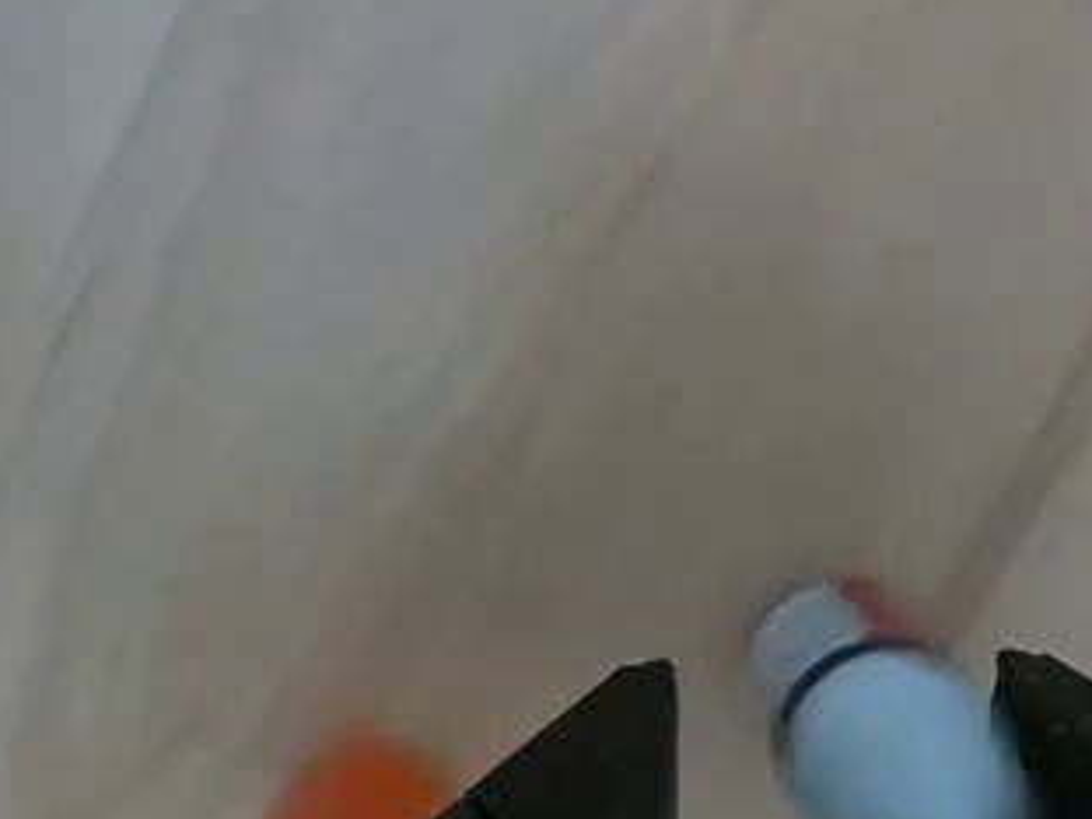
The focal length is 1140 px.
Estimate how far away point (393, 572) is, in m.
0.120
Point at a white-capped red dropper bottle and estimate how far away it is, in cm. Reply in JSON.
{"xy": [869, 764], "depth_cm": 9.5}
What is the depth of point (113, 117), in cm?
10.9
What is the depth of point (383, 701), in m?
0.122
